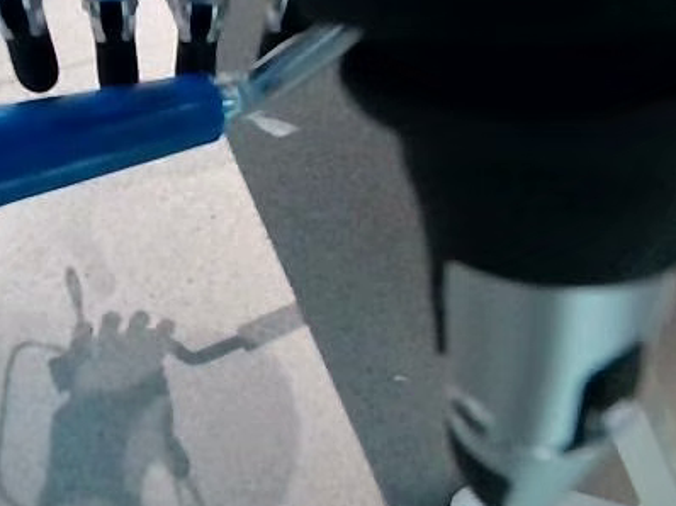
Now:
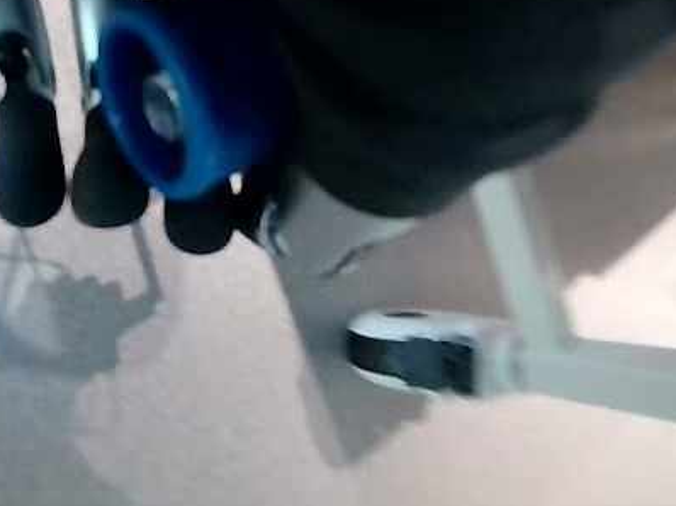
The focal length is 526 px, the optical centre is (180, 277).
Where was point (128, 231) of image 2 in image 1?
[199, 401]
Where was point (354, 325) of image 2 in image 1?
[454, 505]
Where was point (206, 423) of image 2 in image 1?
out of view
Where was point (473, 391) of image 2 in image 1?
out of view
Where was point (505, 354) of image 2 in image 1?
out of view
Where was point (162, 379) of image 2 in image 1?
out of view
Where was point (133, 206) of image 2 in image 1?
moved
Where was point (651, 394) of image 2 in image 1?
out of view
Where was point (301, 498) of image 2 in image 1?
out of view
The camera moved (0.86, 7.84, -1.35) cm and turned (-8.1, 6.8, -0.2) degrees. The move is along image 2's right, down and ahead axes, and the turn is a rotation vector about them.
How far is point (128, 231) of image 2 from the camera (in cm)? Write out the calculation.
Same point in image 1: (199, 401)
Lens distortion: small
Corrected for the turn = (199, 401) rotated by (8.1, -6.8, 0.2) degrees = (136, 325)
Shift in y = 325 - 231 = 94 px
Pixels from centre = 325 - 277 = 48 px
Depth = (focal length * move down - pixels from centre * move ahead) / shift = (526 * 7.84 - 48 * (-1.35)) / 94 = (4123.84 - (-64.8)) / 94 = 4188.64 / 94 = 44.6 cm
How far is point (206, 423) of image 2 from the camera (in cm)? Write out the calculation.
Same point in image 1: out of view, so can't triangulate
Estimated depth ~ 46.8 cm
